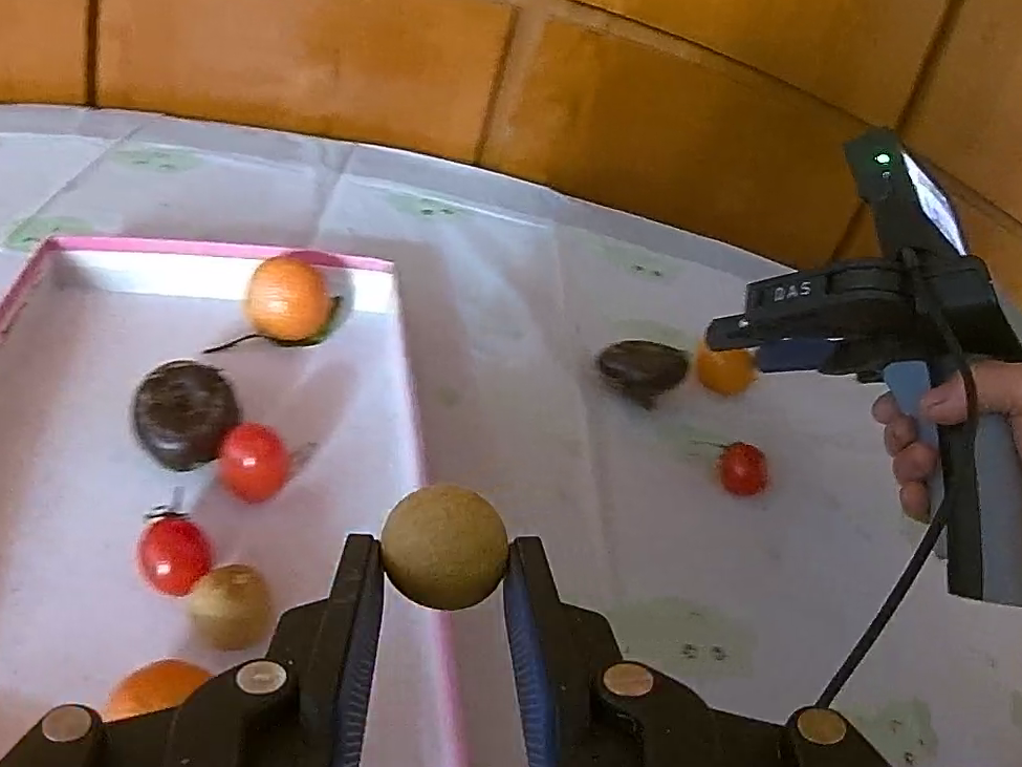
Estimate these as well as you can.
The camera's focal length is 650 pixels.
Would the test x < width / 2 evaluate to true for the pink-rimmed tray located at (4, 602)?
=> yes
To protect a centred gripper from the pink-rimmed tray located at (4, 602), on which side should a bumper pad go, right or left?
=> left
